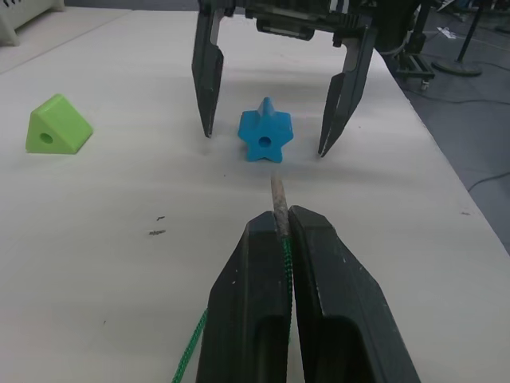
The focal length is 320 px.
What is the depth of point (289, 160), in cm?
19.8
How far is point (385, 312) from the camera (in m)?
0.062
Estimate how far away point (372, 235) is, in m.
0.152
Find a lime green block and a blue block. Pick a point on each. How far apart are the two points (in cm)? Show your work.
Lime green block: at (55, 124), depth ≈ 19.0 cm
Blue block: at (264, 141), depth ≈ 19.2 cm
Offset in the image plane ≈ 12.7 cm
Depth offset = 19.2 − 19.0 = 0.2 cm
Distance = √(offset in the image plane² + depth offset²) = √(12.7² + 0.2²) = 12.7 cm
